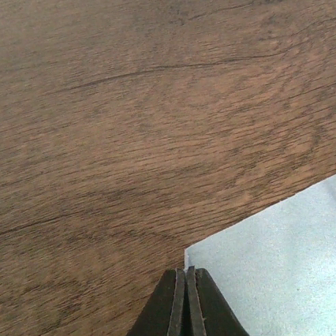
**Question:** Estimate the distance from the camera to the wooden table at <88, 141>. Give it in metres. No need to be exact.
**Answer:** 0.11 meters

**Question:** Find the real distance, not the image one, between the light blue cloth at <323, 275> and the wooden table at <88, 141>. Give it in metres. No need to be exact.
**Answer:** 0.09 meters

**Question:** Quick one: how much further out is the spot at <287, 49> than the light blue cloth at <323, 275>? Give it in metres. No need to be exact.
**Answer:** 0.02 meters

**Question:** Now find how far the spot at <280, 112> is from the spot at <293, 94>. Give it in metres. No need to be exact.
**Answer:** 0.01 meters

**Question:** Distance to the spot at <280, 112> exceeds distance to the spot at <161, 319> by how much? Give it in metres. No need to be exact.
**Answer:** 0.05 meters

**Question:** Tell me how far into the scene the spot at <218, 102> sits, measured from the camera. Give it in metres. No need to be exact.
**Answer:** 0.12 meters

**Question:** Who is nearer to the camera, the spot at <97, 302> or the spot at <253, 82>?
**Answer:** The spot at <97, 302>

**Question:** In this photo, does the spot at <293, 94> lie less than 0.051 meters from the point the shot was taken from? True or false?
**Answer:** False

